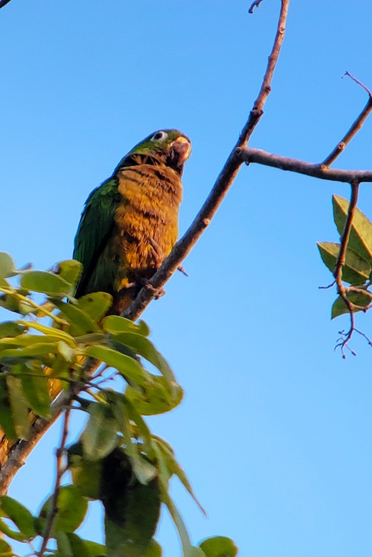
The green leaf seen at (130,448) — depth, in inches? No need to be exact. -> 30 in.
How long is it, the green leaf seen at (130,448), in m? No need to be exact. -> Around 0.08 m, longest side.
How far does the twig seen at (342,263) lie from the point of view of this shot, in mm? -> It's 927 mm away.
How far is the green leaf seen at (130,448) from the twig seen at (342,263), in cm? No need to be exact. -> I get 29 cm.
